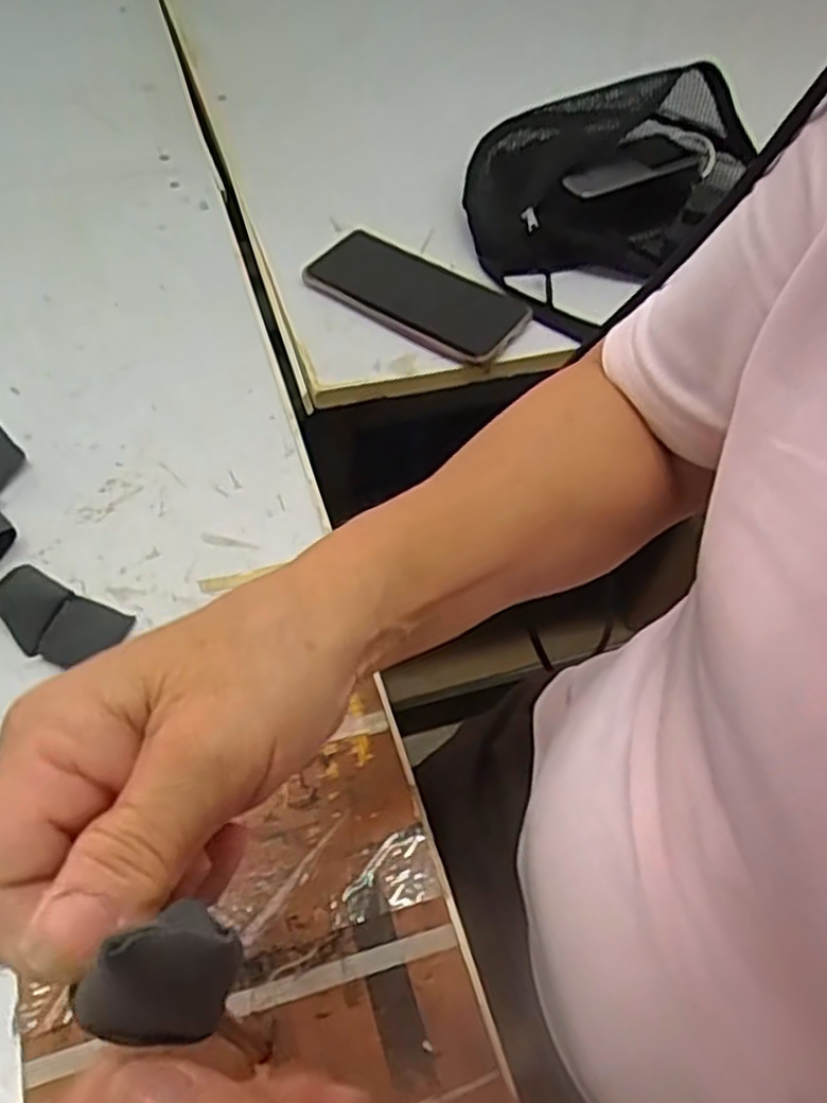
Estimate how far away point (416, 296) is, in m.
0.597
